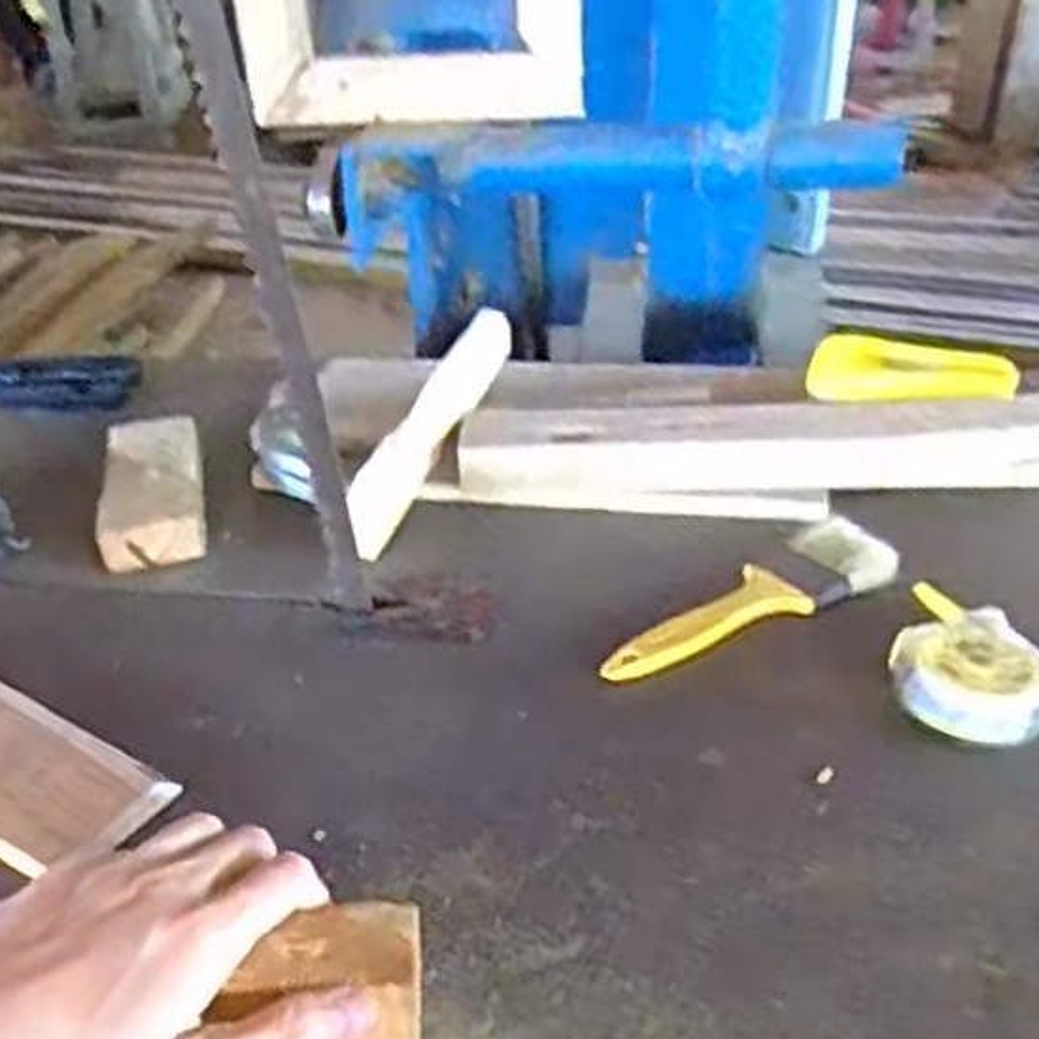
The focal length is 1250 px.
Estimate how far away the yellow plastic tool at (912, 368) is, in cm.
75.8
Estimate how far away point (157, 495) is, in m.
0.756
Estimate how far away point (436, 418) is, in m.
0.736
